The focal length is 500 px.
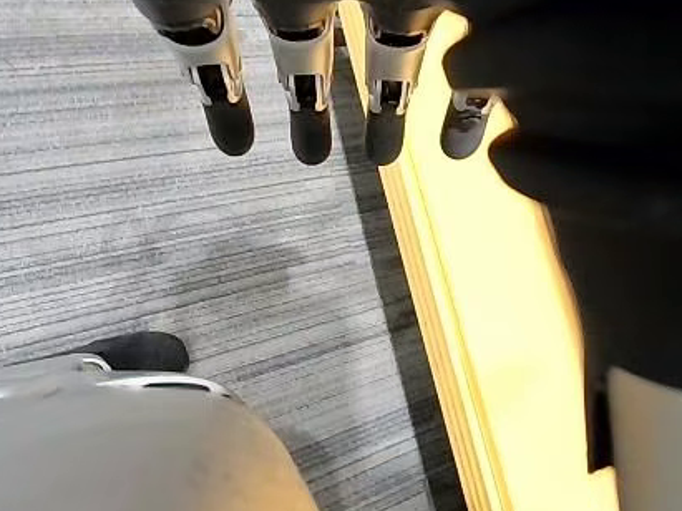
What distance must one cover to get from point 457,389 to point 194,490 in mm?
399

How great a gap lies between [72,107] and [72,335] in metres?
0.256

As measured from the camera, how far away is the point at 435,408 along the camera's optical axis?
68.8 centimetres

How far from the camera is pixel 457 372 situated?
1.584 feet

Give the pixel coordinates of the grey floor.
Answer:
(17, 199)

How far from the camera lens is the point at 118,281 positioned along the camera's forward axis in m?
0.573

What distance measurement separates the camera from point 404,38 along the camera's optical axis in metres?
0.124

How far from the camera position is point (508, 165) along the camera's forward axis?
0.064m

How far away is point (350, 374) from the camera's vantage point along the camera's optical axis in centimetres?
65.2

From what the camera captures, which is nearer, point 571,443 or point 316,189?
point 571,443

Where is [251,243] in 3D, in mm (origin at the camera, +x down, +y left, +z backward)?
(-16, 110, -627)

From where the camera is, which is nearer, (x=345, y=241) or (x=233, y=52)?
(x=233, y=52)

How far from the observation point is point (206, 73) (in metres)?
0.137

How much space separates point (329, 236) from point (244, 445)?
0.498m

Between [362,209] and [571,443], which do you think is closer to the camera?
[571,443]

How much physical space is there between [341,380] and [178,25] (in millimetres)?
581

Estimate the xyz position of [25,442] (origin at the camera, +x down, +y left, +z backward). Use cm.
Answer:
(5.5, 9.3, -15.5)

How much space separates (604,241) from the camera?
54 mm
